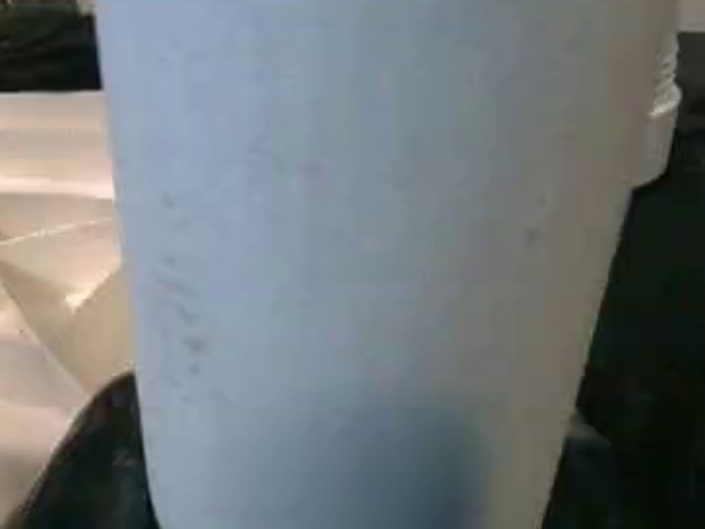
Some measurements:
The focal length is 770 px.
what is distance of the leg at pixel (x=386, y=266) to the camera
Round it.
5 centimetres
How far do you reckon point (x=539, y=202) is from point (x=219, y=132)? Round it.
2 centimetres
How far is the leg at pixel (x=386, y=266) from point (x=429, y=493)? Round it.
2 centimetres
